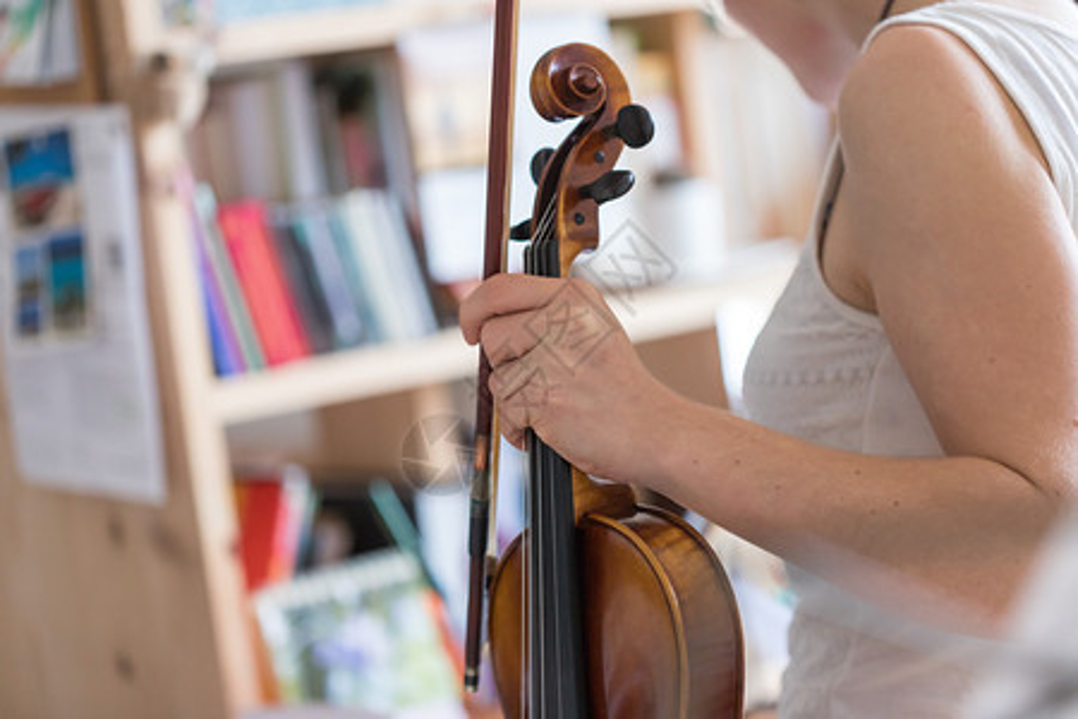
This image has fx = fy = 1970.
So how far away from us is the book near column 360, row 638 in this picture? Around 2119 millimeters.
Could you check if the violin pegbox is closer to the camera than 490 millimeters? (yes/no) No.
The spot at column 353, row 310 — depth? The spot at column 353, row 310 sits about 2028 millimeters away.
